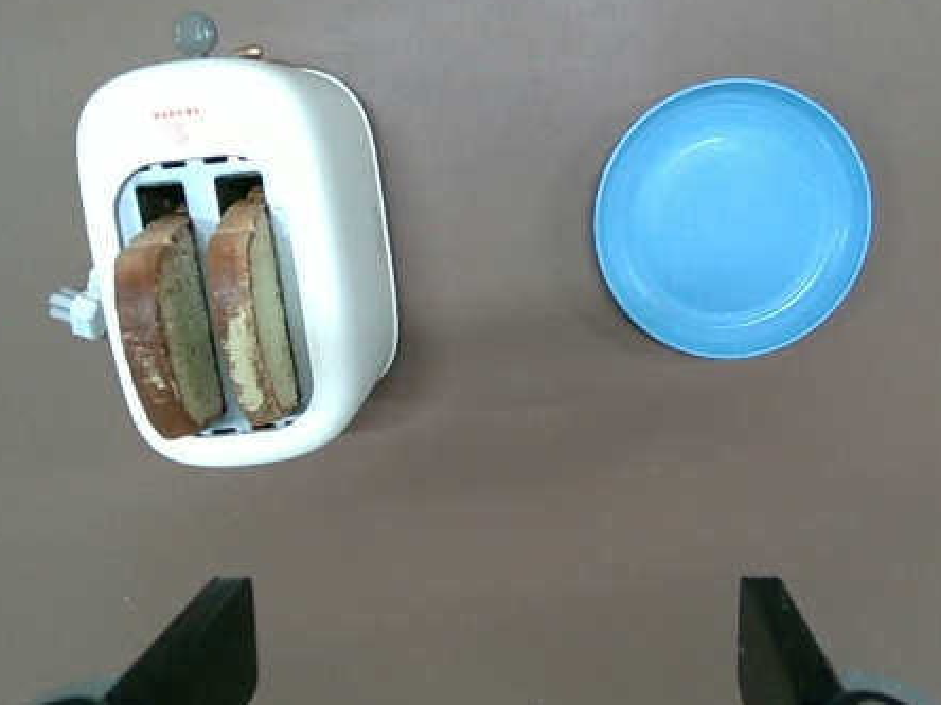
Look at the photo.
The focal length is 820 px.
In a right-to-left scan of the image, is the blue plate at (736, 189) met before or after the midpoint?
(1) after
(2) before

(2) before

Splitting the image down the middle, would the right piece hold more or less of the blue plate at (736, 189) than the left piece?
(1) less
(2) more

(2) more

